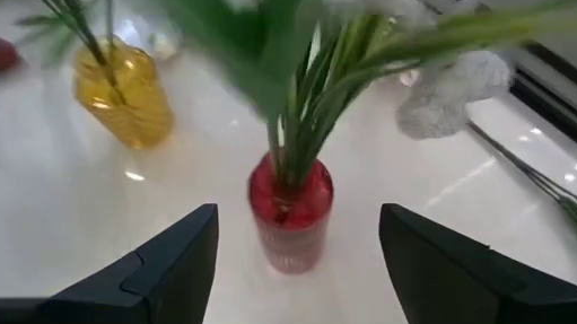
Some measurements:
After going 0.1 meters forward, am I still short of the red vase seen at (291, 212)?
no

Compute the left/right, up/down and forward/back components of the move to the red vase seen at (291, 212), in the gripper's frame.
left by 0.002 meters; down by 0.039 meters; forward by 0.079 meters

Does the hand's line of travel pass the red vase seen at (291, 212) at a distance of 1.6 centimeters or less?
no

